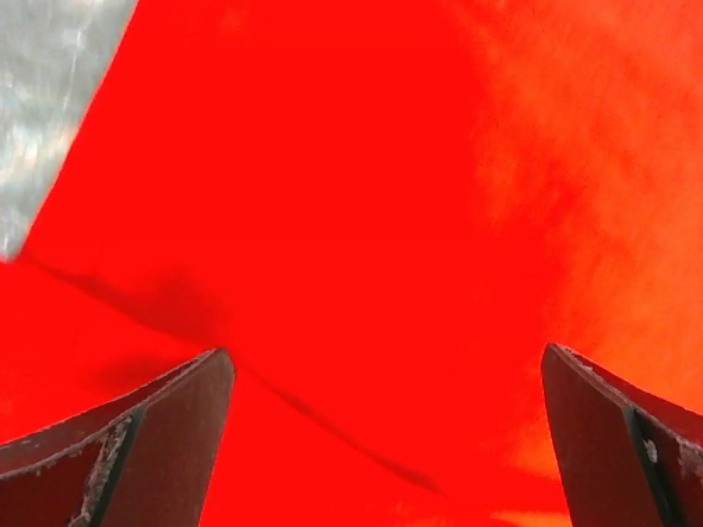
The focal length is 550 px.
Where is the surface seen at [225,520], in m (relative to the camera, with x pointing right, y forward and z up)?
(-0.040, 0.170, -0.081)

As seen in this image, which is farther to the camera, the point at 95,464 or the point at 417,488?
the point at 417,488

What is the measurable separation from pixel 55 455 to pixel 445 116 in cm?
14.6

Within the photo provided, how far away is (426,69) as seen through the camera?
178mm

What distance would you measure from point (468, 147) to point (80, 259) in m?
0.123

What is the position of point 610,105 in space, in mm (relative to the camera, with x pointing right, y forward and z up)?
(95, 197, 58)

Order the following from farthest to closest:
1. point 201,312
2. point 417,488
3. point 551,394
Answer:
point 417,488, point 201,312, point 551,394

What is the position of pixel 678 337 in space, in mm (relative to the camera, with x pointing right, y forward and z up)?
(133, 212, -30)

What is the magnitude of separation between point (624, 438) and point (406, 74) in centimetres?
12.8

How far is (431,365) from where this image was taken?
0.186 metres

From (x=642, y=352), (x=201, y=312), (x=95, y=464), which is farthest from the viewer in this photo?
(x=642, y=352)

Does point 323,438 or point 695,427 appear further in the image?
point 323,438

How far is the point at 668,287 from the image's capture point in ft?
0.687

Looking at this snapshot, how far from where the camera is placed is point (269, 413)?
17.3 cm

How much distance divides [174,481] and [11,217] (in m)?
0.088

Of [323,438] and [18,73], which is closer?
[18,73]

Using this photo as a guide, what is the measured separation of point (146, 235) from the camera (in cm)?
16.0

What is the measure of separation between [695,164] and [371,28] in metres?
0.139

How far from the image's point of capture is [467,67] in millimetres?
181

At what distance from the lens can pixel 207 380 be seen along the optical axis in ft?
0.431

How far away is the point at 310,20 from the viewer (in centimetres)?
16.8

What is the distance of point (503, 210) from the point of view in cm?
18.9

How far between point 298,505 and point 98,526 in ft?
0.338
